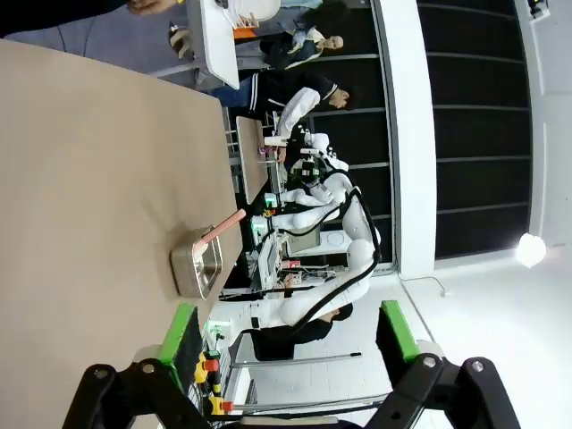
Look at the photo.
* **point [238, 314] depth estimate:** 1.2 metres
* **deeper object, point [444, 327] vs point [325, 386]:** point [444, 327]
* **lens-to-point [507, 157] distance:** 4.3 metres
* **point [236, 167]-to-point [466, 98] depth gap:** 1.8 metres
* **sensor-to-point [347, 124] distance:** 4.6 metres
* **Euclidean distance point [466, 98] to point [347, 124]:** 1.9 metres
